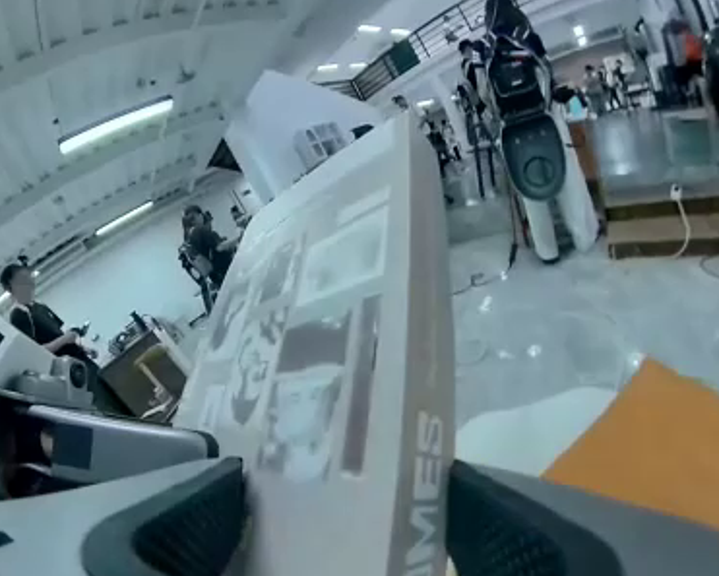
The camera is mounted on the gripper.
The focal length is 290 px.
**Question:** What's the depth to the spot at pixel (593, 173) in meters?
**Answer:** About 1.43 m from the camera.

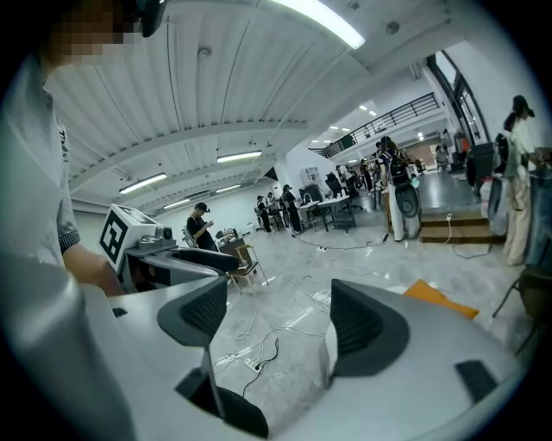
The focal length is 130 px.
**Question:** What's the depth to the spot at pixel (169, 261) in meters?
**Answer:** About 0.11 m from the camera.

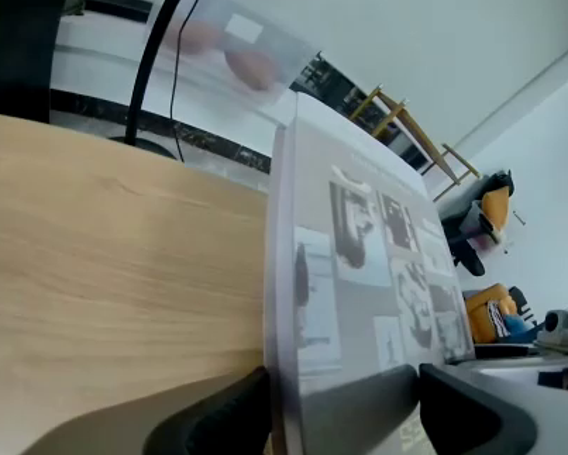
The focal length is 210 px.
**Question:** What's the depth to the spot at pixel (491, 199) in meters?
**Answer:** About 1.04 m from the camera.

